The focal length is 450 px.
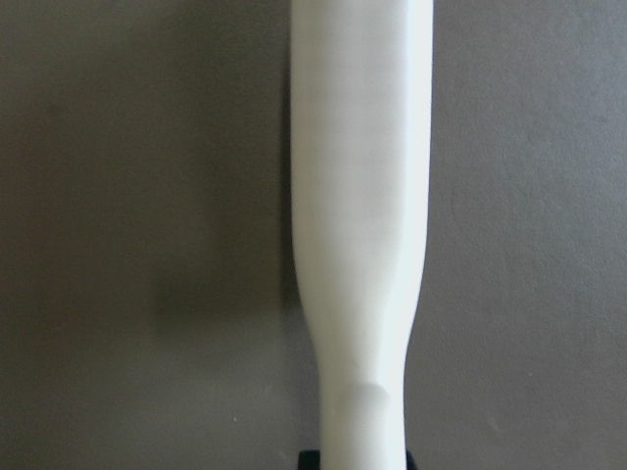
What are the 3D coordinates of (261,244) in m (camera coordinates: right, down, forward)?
(-0.023, 0.005, 0.192)

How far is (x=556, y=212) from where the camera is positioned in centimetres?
19.3

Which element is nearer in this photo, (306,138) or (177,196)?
(306,138)

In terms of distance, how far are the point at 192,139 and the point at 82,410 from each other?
12.5 centimetres

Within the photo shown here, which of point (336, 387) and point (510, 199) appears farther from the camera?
point (510, 199)

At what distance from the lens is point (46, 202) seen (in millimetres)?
190

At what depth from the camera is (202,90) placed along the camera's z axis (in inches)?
7.43

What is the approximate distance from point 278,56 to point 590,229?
0.495 feet

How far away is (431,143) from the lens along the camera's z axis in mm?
191

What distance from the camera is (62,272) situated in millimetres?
191

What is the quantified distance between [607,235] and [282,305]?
0.467ft

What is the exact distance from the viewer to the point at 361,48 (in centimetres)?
12.8

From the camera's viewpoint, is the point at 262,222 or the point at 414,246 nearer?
the point at 414,246

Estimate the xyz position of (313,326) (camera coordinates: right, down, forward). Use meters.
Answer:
(0.000, 0.026, 0.125)

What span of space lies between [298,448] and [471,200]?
13.0 centimetres

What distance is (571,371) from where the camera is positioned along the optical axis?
0.642ft

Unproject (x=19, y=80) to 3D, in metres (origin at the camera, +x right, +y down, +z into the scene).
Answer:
(-0.123, -0.064, 0.188)

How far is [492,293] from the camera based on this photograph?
0.636 ft

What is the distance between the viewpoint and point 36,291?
19.2 centimetres

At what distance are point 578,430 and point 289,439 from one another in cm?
12.6

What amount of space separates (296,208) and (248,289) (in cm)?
7.2
